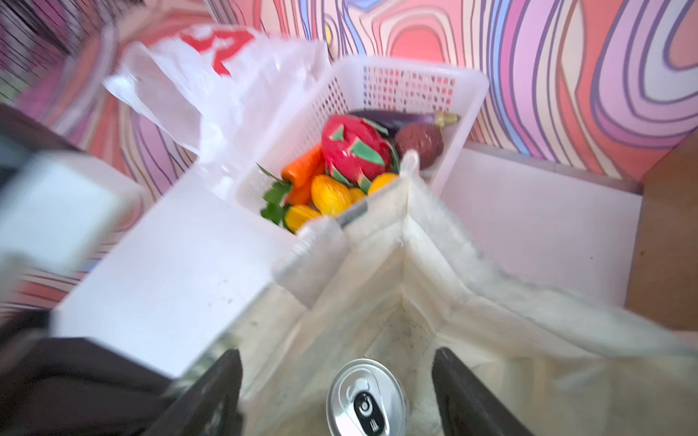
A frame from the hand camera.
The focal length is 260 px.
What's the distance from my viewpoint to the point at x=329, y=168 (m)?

approx. 0.427 m

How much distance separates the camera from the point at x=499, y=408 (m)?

approx. 0.068 m

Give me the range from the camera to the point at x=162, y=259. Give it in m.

approx. 0.451 m

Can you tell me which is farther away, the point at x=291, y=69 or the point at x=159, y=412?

the point at x=291, y=69

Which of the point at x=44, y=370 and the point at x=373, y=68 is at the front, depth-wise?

the point at x=44, y=370

